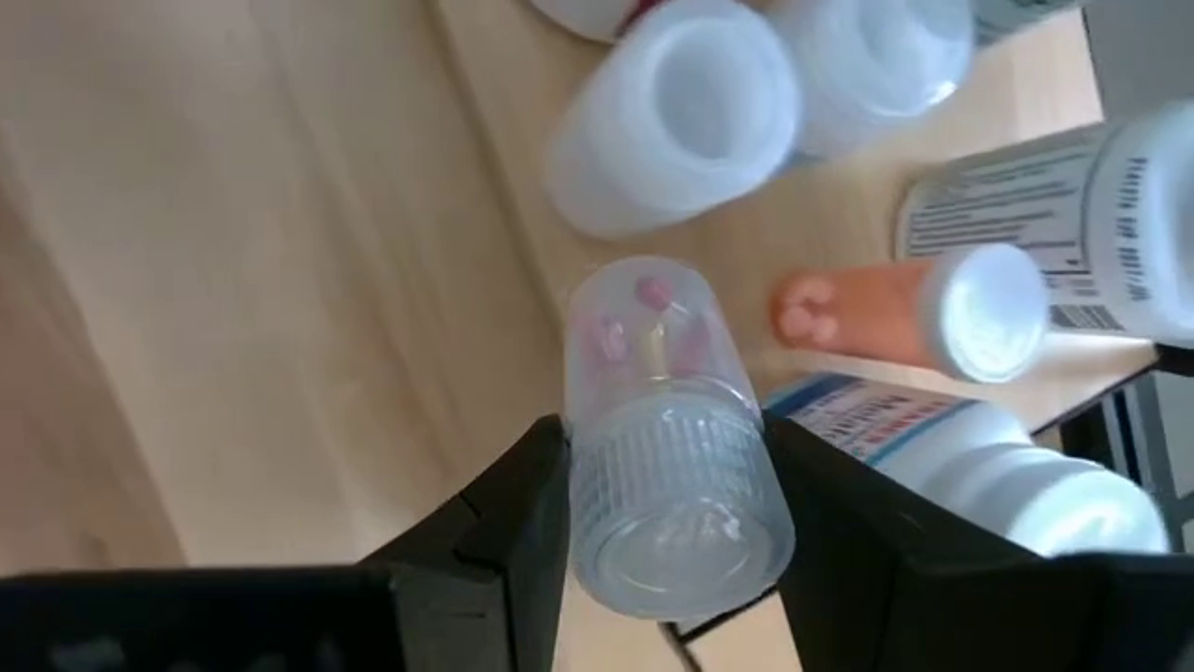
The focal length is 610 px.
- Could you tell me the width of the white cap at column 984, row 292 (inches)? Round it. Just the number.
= 1
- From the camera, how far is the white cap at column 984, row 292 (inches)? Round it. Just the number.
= 4
